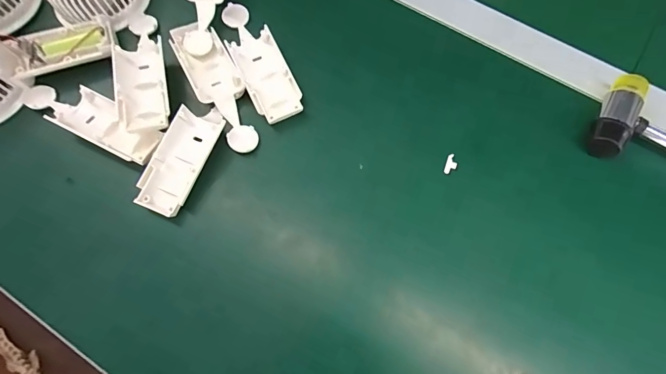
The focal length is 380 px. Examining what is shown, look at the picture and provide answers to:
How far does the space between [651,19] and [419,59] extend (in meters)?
0.539

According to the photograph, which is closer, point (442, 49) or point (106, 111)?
point (106, 111)

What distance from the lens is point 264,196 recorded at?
34.0cm

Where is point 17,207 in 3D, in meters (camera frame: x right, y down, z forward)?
(-0.308, 0.020, 0.394)

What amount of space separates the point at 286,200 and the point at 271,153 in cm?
4.7

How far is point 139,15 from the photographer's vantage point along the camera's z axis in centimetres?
36.6

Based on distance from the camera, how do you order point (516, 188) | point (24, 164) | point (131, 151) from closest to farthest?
1. point (131, 151)
2. point (24, 164)
3. point (516, 188)

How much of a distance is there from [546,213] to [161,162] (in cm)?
39.8

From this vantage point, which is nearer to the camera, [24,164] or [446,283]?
[24,164]

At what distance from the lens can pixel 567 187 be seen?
40.9cm

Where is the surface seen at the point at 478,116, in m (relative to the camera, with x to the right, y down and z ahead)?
(0.164, -0.079, 0.426)

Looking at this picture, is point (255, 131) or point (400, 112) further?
point (400, 112)

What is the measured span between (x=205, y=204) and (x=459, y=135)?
280 millimetres

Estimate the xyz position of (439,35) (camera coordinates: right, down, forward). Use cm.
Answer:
(11.4, -16.1, 40.4)

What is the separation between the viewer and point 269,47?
1.139 feet

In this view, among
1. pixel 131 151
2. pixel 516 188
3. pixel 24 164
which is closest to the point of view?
pixel 131 151

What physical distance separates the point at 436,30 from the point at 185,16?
25.0 centimetres

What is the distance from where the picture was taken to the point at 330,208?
0.383 metres

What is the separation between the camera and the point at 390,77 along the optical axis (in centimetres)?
39.7

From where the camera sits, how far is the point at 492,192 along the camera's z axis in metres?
0.433

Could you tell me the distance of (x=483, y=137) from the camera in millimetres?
429

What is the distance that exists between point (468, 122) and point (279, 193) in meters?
0.230

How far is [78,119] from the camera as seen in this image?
33.3 cm
